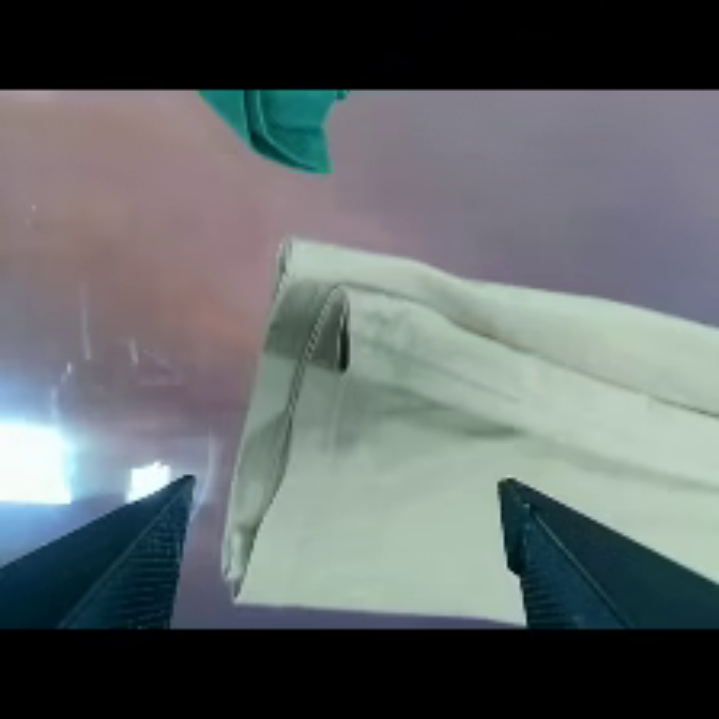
Of the two, point (152, 242) and point (582, 187), which one is farther back? Tell me briefly.
Point (582, 187) is more distant.
At what distance from the camera does point (524, 110) appear in metres? Tell me briefly.
0.365 meters, roughly.
Is point (348, 190) more than 0.73 meters from where the picture was taken?
nope
Order point (585, 229) and point (94, 284) by distance to the camera: which is closest? Tell me briefly.
That would be point (94, 284).
Length of the straight line joining point (585, 229) and point (348, 190) in metres? Tell me briefly.
Looks like 0.122 meters.
What's the distance from my viewpoint to point (502, 264) in metres? Tell me briefly.
Depth: 0.366 meters.
